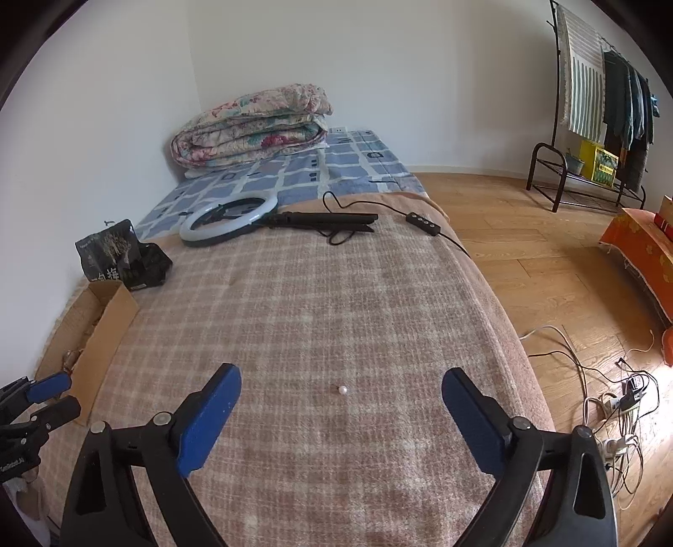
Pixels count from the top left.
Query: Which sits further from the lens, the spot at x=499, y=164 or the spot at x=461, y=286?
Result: spot at x=499, y=164
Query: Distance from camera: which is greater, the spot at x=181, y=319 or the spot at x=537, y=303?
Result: spot at x=537, y=303
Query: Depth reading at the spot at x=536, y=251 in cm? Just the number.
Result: 87.9
